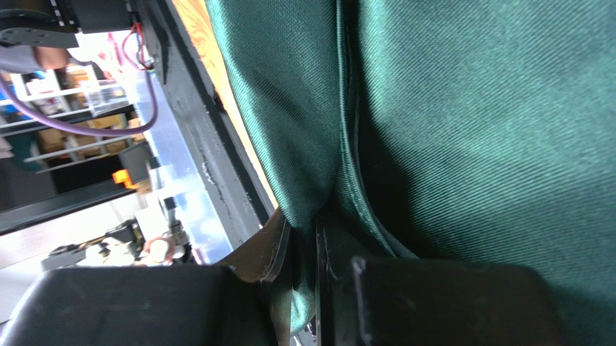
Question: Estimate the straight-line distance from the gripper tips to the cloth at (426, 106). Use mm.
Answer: 80

